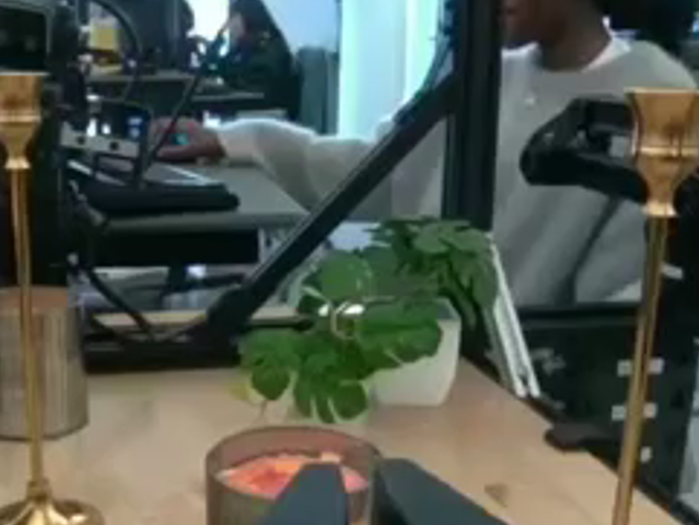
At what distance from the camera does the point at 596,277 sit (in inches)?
39.09

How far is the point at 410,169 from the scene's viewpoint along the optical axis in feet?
2.739

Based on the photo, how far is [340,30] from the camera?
485.4 cm

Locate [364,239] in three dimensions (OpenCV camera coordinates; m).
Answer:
(0.009, -0.016, 0.710)

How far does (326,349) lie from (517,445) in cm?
14.5

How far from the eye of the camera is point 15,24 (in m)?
0.566

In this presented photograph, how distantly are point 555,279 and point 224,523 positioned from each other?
0.668 m

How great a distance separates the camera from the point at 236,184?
122.6cm

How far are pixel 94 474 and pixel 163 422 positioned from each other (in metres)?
0.091

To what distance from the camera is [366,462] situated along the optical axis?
1.341ft

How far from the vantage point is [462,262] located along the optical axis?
2.231ft

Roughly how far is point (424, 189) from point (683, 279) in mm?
288

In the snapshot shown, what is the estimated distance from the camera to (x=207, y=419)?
664 millimetres

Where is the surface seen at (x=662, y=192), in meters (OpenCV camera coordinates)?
(0.111, -0.024, 0.351)

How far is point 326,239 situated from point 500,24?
225 mm

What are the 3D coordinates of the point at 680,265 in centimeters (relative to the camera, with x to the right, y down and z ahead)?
(31.5, 0.5, 93.7)

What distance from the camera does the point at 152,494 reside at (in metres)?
0.546
